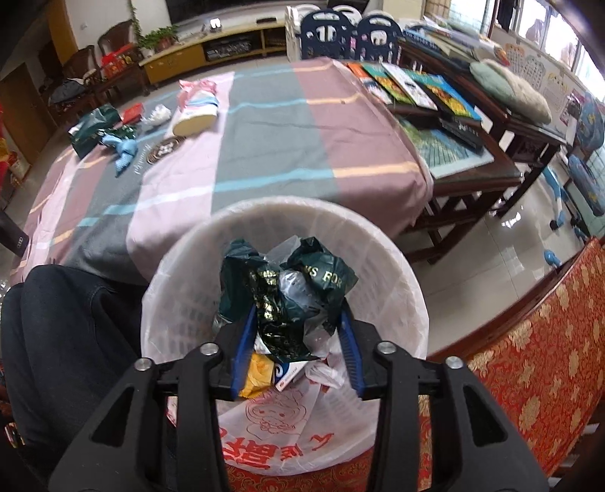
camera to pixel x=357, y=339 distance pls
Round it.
About 0.08 m.
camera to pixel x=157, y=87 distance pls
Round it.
About 1.65 m.
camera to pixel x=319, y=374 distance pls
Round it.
About 0.30 m.
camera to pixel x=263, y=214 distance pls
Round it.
About 0.26 m.
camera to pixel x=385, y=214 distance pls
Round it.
About 0.29 m.
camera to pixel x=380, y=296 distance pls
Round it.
About 0.24 m.
